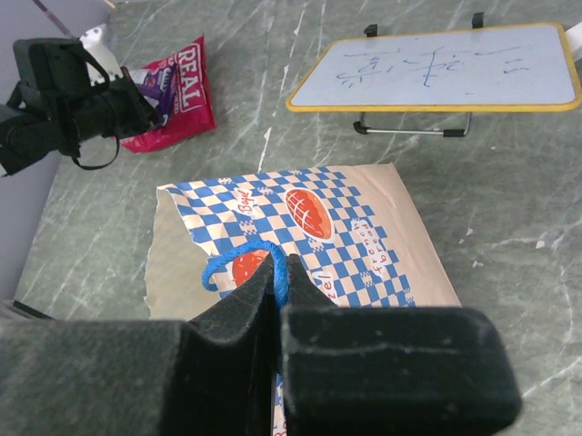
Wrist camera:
(1) Which is the more distant of the point at 459,185 and the point at 528,372?
Solution: the point at 459,185
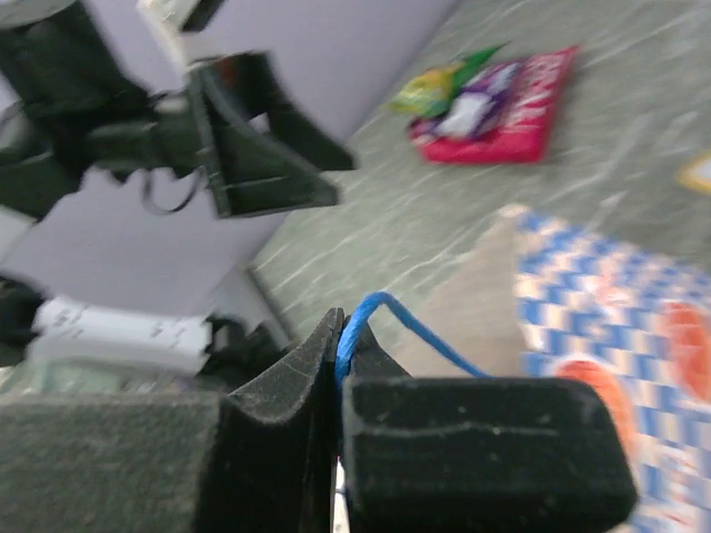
(2) Which is the more distant of the point at 271,324 and the point at 643,158?
Solution: the point at 271,324
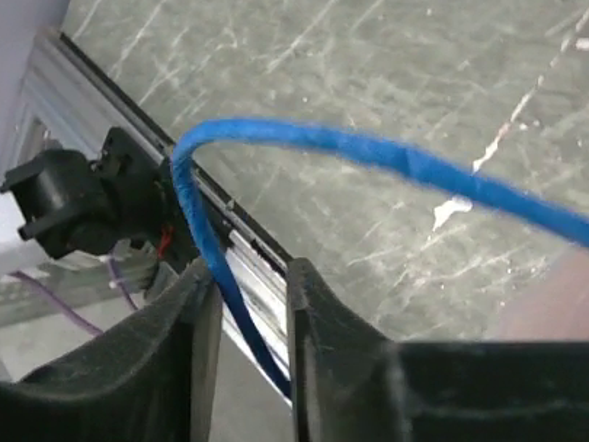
(3) Which is the more distant of the point at 560,32 and the point at 326,268?
Solution: the point at 326,268
